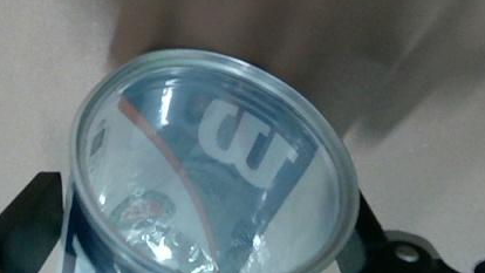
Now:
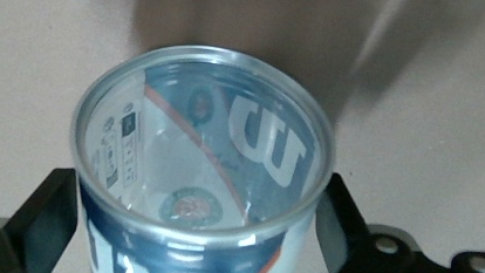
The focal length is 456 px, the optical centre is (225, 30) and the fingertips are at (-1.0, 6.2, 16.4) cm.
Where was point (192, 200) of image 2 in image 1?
[144, 202]
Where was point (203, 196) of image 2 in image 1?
[156, 197]
